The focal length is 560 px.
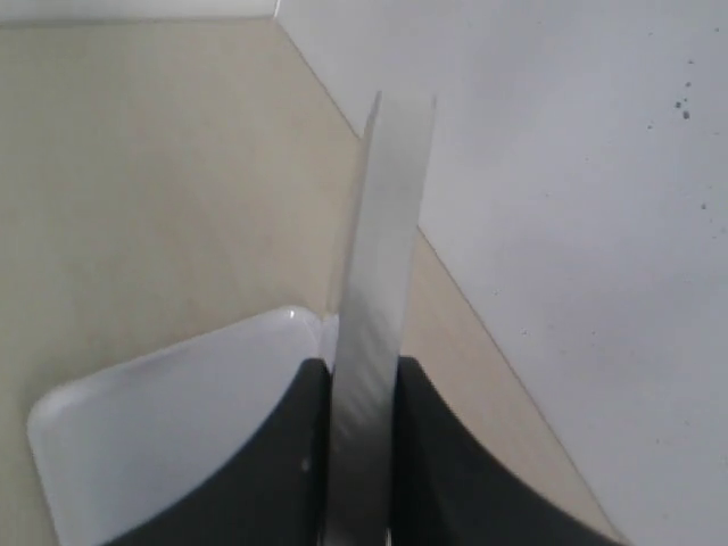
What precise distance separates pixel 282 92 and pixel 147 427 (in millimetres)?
474

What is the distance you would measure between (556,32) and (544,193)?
0.147m

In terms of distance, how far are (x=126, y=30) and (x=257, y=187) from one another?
27.9 cm

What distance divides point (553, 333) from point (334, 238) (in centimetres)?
26.0

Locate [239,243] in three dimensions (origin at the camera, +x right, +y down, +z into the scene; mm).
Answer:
(-130, -5, 596)

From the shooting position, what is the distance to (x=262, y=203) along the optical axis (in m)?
0.640

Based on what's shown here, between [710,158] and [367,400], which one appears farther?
[710,158]

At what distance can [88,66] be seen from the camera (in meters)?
0.657

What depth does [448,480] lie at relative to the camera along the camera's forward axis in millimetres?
74

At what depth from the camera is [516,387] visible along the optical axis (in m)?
0.633

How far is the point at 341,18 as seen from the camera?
72.5 centimetres

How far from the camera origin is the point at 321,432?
9.2 cm

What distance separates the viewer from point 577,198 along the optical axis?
0.523 meters

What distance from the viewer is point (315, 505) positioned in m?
0.087

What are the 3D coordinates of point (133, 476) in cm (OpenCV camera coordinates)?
(-17.5, 17.4, 43.3)

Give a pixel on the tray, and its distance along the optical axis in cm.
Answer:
[170,421], 46.7 cm

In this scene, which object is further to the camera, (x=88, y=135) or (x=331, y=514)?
(x=88, y=135)

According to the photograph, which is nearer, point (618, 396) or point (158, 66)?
point (618, 396)
